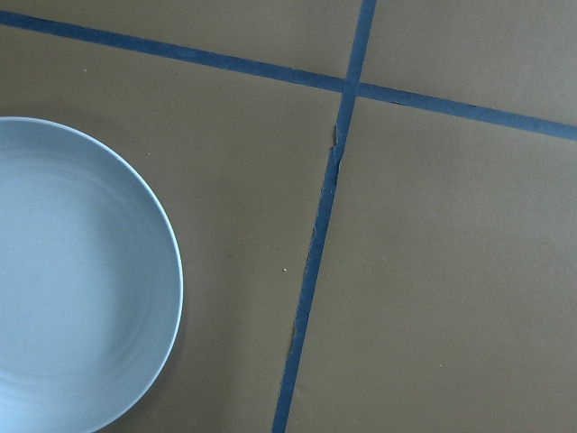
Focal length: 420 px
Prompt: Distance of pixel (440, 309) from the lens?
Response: ~311 millimeters.

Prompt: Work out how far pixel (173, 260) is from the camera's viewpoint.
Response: ~293 millimeters.

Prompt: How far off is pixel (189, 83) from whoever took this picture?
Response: ~302 millimeters.

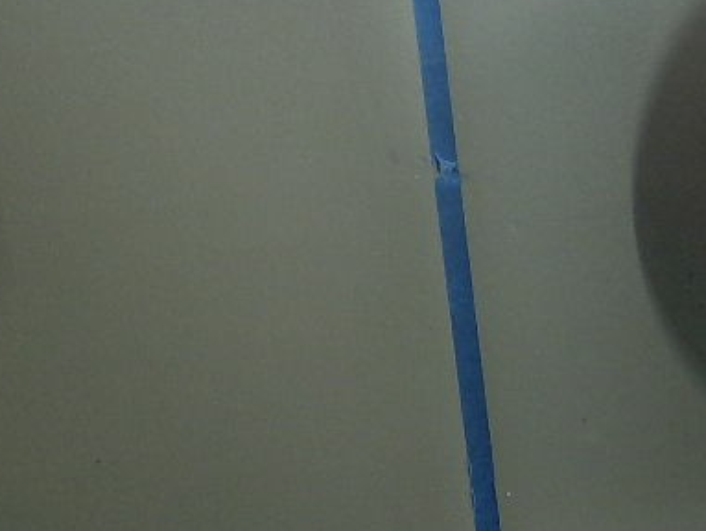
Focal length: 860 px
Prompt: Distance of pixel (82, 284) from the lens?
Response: ~333 millimeters.

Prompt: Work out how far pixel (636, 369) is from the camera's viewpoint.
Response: ~341 millimeters.

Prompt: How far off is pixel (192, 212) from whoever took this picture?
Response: ~331 millimeters.

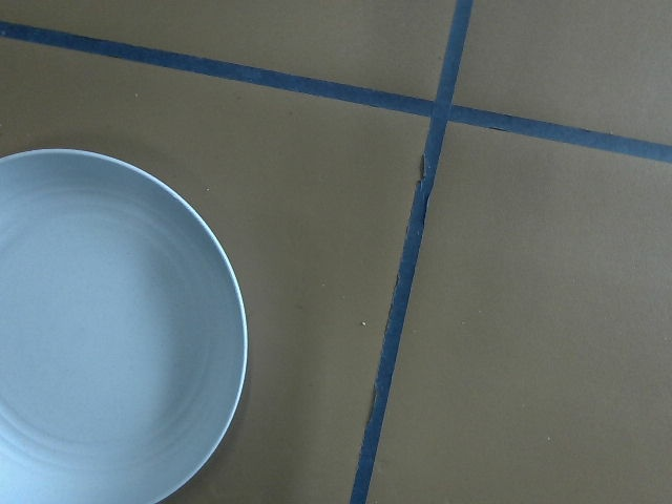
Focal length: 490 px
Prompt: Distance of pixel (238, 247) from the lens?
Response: ~311 millimeters.

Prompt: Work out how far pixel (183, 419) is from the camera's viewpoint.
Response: ~307 millimeters.

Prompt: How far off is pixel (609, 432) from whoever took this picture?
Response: ~306 millimeters.

